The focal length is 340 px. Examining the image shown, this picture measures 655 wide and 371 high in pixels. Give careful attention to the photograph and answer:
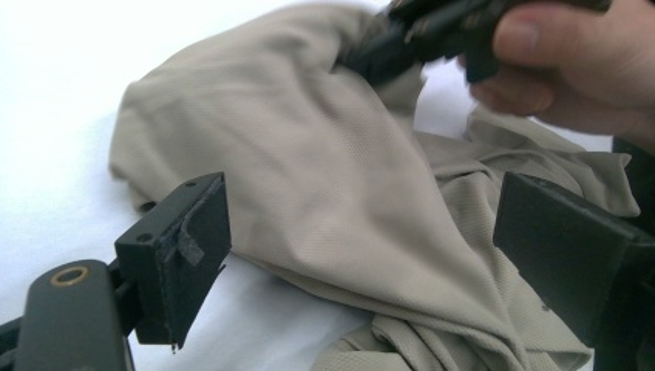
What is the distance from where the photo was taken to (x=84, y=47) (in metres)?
0.202

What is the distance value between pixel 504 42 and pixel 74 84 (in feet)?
0.731

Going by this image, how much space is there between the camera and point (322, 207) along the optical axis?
0.464 ft

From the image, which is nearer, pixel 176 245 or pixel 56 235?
pixel 176 245

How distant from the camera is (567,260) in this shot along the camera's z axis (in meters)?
0.072

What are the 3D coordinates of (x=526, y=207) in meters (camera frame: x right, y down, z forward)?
(0.051, 0.006, 0.085)

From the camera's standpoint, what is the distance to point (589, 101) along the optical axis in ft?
0.645

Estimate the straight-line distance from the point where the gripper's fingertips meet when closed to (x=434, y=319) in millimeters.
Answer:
61

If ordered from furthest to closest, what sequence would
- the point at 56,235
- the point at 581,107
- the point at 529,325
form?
the point at 581,107 > the point at 529,325 > the point at 56,235

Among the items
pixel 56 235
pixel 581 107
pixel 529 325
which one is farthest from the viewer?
pixel 581 107

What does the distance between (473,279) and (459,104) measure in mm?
202

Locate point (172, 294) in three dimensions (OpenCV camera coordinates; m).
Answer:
(-0.031, 0.022, 0.067)

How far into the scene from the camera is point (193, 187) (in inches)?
3.36

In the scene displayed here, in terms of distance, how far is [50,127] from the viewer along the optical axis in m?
0.160

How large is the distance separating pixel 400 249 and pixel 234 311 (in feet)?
0.239

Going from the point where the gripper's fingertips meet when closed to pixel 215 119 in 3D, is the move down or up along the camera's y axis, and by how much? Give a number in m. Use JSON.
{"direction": "up", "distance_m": 0.028}

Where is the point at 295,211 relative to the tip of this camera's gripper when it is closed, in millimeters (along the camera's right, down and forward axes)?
(-22, 8, 22)

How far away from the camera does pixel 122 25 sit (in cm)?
22.7

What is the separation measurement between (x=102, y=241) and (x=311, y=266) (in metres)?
0.086

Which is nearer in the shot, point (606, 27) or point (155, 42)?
point (606, 27)

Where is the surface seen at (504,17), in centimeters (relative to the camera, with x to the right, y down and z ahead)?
(8.2, -7.7, 15.3)

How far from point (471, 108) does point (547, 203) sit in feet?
0.801

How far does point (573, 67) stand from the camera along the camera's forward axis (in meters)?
0.165

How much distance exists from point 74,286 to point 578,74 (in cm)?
21.8

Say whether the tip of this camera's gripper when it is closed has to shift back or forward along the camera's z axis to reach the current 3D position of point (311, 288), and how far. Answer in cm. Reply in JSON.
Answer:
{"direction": "forward", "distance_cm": 3.1}

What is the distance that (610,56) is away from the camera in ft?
0.514

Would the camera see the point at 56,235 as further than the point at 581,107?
No
